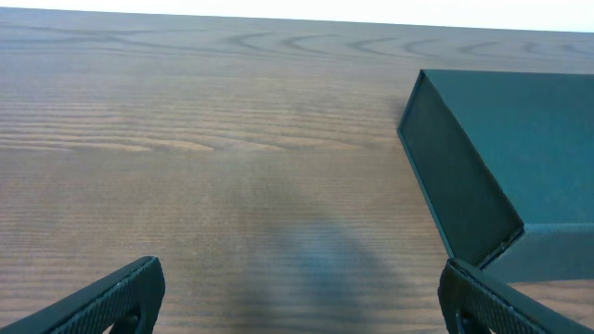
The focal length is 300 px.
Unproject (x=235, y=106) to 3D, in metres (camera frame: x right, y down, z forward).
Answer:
(-0.078, -0.074, 0.365)

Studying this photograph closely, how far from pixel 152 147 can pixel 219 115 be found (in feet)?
0.270

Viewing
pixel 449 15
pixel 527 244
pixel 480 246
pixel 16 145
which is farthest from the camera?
pixel 449 15

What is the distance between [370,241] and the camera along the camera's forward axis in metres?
0.253

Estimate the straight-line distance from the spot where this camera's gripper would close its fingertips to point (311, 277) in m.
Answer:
0.142

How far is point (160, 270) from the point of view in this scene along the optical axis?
97 mm

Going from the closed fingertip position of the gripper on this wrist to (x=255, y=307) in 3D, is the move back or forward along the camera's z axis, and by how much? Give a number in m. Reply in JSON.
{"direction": "forward", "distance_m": 0.116}

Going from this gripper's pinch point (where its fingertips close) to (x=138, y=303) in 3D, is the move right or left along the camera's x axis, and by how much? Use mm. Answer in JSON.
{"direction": "left", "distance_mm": 43}

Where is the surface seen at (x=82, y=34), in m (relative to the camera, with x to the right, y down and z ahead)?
(-0.339, -0.207, 0.463)

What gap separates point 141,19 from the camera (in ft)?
1.678

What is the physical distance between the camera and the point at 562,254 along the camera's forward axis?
204mm

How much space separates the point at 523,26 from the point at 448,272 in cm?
73.0

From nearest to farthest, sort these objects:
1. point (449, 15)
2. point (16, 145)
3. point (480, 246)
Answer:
point (480, 246) → point (16, 145) → point (449, 15)

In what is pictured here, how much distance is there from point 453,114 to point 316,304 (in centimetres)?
18.2

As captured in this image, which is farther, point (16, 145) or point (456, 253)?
point (16, 145)

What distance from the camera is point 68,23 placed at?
48.5cm

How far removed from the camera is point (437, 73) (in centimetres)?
28.5

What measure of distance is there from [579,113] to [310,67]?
30.7 cm

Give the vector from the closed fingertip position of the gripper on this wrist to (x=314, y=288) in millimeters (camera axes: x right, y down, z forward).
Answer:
(11, 55, 127)

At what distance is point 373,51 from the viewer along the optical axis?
19.27 inches

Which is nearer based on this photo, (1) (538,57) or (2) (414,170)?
(2) (414,170)

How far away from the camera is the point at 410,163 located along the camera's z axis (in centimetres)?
31.8

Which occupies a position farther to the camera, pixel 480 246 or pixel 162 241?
pixel 162 241

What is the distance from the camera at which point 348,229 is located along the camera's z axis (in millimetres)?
259

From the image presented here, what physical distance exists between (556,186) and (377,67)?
0.310 metres

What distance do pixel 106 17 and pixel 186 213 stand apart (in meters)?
0.456

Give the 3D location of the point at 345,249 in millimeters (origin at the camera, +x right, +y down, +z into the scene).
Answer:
(37, 66, 246)
